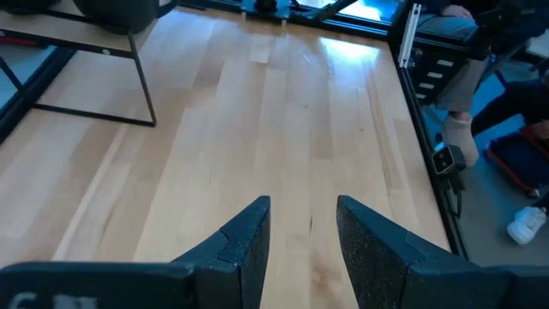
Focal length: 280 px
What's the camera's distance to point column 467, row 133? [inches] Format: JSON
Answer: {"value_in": 49.1}
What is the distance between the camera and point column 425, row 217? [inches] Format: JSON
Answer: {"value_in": 18.6}
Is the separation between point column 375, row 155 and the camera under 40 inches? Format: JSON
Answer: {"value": true}
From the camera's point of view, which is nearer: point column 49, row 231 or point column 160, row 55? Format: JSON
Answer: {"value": "point column 49, row 231"}
